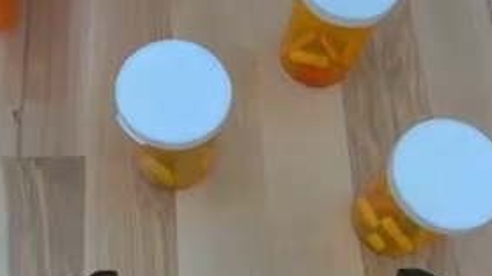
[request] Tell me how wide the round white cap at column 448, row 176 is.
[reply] Approx. 4.4 cm.
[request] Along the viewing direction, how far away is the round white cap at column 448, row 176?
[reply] Approx. 21.5 cm.
